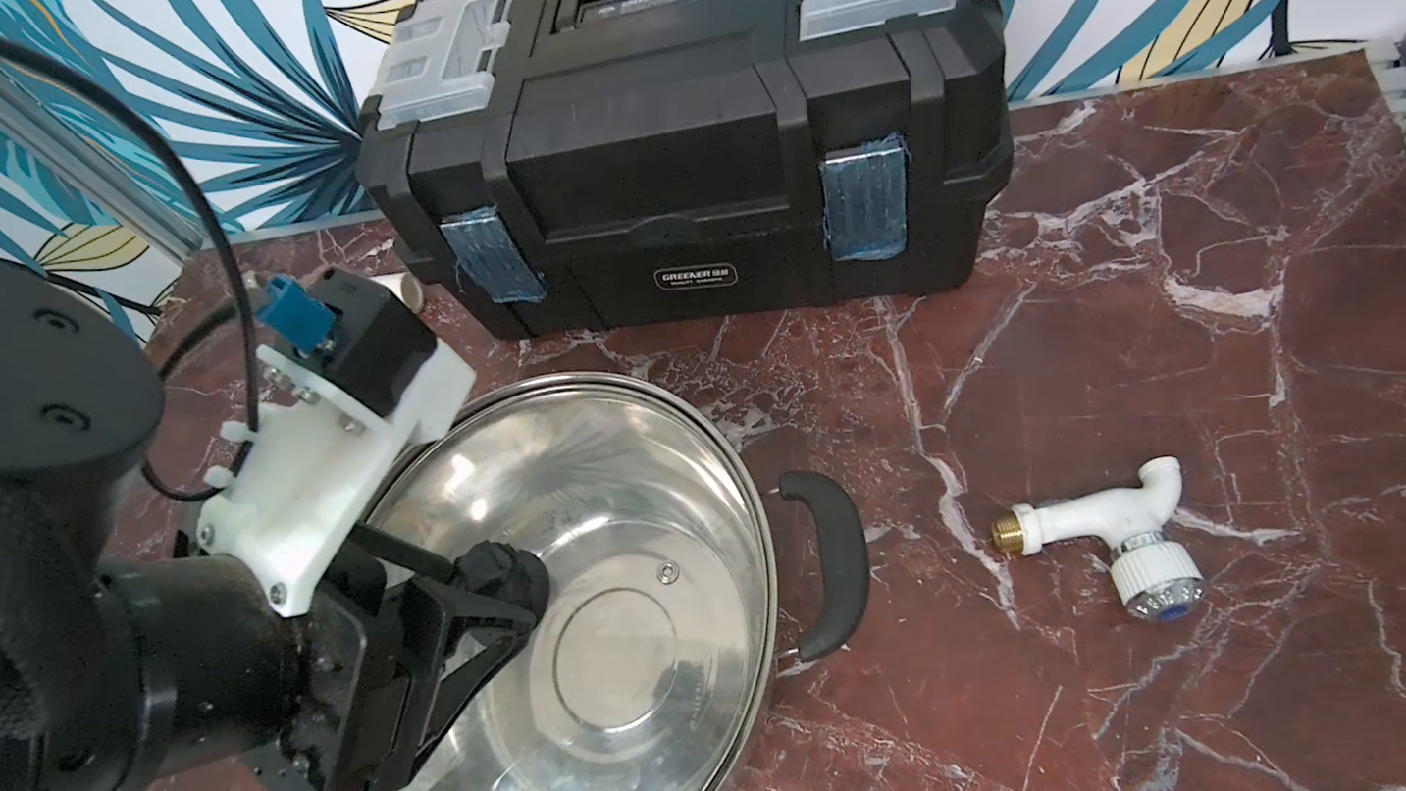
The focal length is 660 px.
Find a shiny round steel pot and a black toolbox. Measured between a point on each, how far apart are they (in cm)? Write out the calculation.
Shiny round steel pot: at (587, 757), depth ≈ 41.6 cm
Black toolbox: at (685, 115), depth ≈ 37.1 cm
Difference in the image plane ≈ 35.9 cm
Depth difference = 41.6 - 37.1 = 4.5 cm
Distance = sqrt(difference in the image plane^2 + depth difference^2) = sqrt(35.9^2 + 4.5^2) = 36.2 cm
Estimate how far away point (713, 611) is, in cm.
42.9
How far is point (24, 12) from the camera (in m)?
0.570
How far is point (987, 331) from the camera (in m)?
0.462
